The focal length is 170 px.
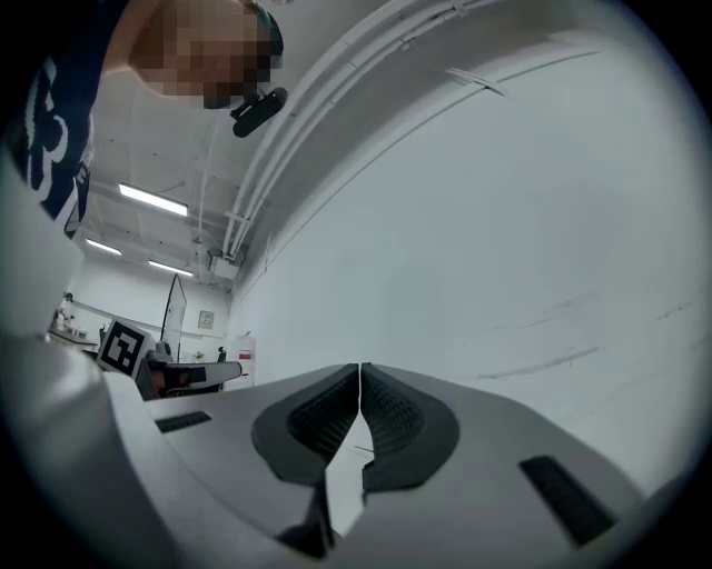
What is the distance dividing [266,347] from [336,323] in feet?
3.406

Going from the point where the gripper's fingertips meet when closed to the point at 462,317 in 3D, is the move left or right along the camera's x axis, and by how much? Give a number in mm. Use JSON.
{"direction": "right", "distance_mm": 269}

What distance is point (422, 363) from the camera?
424mm

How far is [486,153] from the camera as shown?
1.291 ft

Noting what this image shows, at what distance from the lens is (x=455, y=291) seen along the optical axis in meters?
0.409

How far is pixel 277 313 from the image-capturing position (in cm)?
129.3

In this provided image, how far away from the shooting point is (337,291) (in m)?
0.775

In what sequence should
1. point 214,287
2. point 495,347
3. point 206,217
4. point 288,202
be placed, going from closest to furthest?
point 495,347 < point 288,202 < point 206,217 < point 214,287

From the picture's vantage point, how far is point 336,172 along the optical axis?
1.246m

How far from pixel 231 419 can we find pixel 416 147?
0.949 metres

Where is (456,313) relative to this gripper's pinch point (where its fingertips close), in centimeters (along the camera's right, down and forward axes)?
(25.9, 2.6, 28.8)

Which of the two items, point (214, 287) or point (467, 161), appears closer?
point (467, 161)

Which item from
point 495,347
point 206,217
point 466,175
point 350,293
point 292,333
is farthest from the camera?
point 206,217

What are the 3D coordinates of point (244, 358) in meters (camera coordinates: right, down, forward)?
(-1.209, 0.798, 1.495)

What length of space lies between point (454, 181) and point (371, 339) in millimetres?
616

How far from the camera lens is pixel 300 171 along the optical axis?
2023 mm

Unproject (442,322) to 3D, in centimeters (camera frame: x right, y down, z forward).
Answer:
(22.3, 10.6, 41.7)

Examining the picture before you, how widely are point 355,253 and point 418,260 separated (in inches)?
12.56

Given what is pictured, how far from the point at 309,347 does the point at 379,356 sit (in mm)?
465

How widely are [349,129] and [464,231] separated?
1703 millimetres

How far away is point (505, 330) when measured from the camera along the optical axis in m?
0.301

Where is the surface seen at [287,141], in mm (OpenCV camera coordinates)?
(-594, -1187, 1102)

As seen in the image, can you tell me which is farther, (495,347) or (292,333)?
(292,333)

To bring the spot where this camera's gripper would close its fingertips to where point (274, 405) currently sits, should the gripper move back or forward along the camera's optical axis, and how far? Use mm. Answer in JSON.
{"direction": "back", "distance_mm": 56}

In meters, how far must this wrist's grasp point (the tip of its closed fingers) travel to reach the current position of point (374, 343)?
0.481

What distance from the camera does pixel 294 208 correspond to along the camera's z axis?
68.94 inches

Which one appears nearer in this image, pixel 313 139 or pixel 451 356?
pixel 451 356
